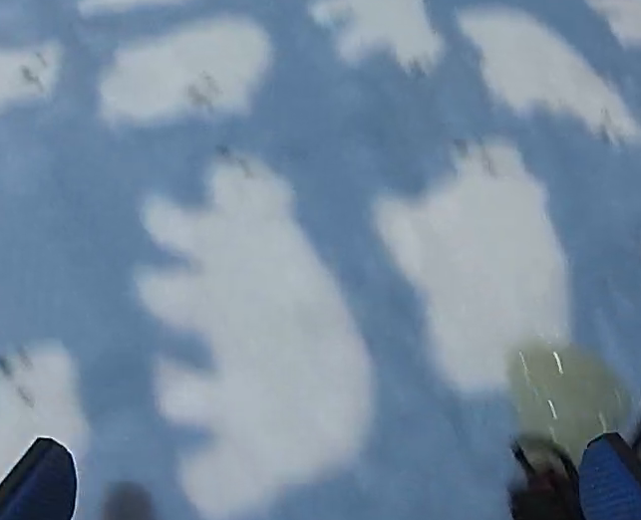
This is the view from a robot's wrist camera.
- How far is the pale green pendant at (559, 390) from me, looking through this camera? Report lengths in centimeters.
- 14.0 cm
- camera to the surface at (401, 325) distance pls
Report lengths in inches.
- 5.9 in
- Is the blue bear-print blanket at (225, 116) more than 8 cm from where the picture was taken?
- yes
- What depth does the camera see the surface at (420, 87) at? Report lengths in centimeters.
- 19.8 cm
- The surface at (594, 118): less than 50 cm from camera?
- yes
